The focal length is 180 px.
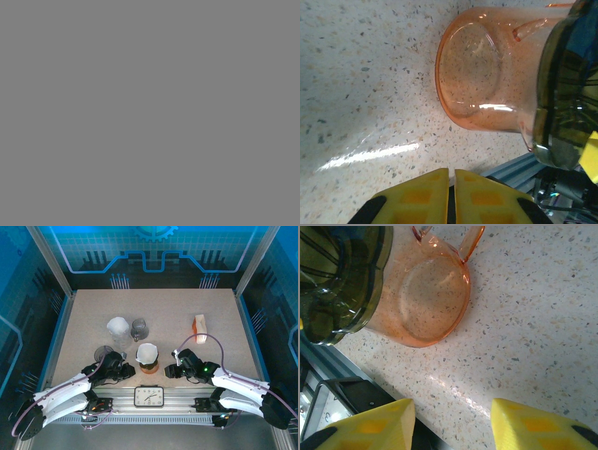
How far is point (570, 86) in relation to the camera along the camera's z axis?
80 millimetres

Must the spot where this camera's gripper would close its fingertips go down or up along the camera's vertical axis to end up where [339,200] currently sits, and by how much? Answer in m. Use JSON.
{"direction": "down", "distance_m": 0.023}

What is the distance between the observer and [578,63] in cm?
7.8

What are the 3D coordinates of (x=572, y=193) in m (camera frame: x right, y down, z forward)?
(0.253, 0.167, 0.366)

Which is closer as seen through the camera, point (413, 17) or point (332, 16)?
point (332, 16)

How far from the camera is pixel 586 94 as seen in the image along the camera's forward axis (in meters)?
0.084

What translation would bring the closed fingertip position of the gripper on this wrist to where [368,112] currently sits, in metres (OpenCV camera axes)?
(-0.053, -0.034, 0.024)

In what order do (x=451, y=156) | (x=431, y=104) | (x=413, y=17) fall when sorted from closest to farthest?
(x=413, y=17)
(x=431, y=104)
(x=451, y=156)

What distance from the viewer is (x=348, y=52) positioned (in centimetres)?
10.3

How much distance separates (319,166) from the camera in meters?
0.104

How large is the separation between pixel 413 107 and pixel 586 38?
4.32 inches

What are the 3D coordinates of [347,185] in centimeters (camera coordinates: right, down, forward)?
(-6.6, 4.8, 11.7)

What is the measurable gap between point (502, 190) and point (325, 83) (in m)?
0.103

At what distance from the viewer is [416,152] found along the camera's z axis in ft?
0.488

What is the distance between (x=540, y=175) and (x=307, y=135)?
384 millimetres

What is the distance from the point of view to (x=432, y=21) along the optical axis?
0.441ft

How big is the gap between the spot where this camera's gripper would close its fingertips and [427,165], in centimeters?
7.1

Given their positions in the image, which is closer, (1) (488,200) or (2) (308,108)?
(1) (488,200)

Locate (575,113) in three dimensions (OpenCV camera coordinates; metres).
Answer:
(0.060, 0.001, 0.085)

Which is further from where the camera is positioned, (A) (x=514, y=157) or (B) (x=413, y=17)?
(A) (x=514, y=157)

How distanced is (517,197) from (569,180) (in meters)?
0.400

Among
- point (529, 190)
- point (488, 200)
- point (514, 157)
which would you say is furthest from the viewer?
point (529, 190)

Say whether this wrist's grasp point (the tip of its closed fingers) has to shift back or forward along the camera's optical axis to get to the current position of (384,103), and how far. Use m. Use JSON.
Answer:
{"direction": "forward", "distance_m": 0.030}

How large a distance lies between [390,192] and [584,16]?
0.358 ft

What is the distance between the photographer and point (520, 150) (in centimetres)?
28.3

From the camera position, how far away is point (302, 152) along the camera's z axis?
0.097 m

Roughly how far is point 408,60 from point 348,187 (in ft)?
0.309
